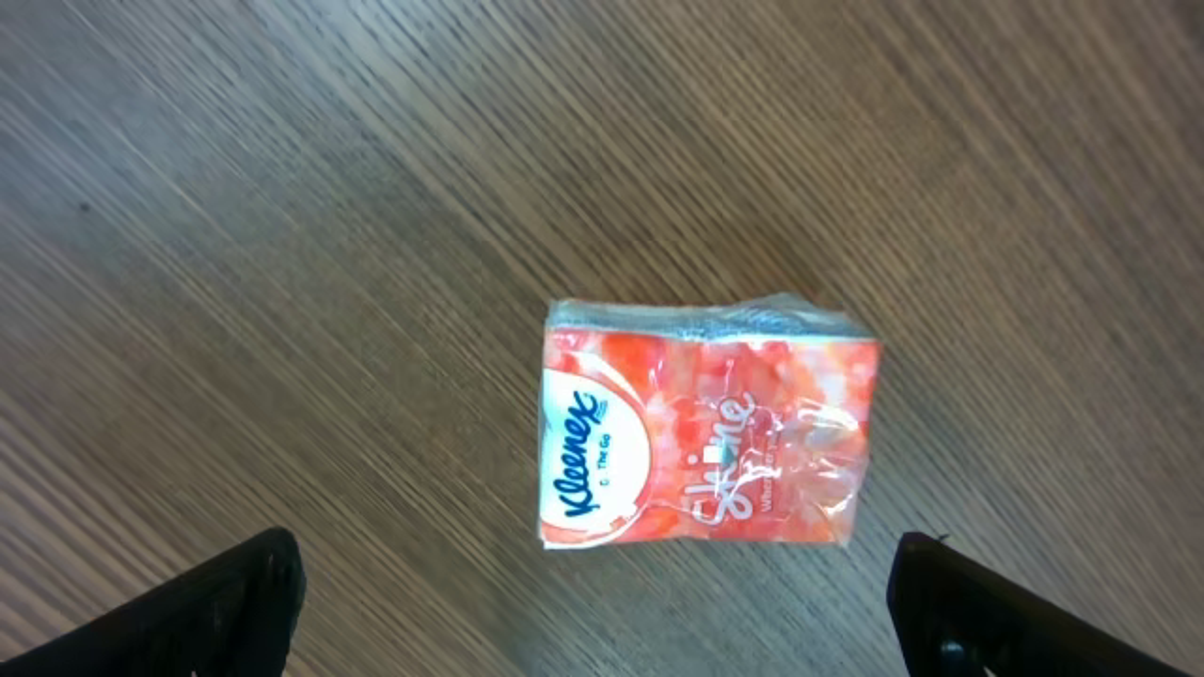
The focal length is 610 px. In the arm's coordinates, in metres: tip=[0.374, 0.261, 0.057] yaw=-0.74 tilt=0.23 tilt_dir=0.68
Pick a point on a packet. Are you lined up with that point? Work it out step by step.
Packet: at (704, 401)
Spot straight below the gripper: (590, 471)
Gap right in the image ≈ 0.023 m
Gap up in the image ≈ 0.015 m
Image right, in the arm's axes = (cos(yaw), sin(yaw)) = (cos(-0.74), sin(-0.74)) = (0.738, -0.674)
Image up, in the arm's axes = (-sin(yaw), cos(yaw)) = (0.674, 0.738)
Move = gap right × image right + gap up × image up = 0.023 × (0.738, -0.674) + 0.015 × (0.674, 0.738) = (0.027, -0.004) m
New position = tip + move = (0.374, 0.261) + (0.027, -0.004) = (0.401, 0.257) m
Length of the move = √(0.027² + (-0.004)²) = 0.027 m
Lined up (within 0.02 m)? 0.027 ≥ 0.02, so no
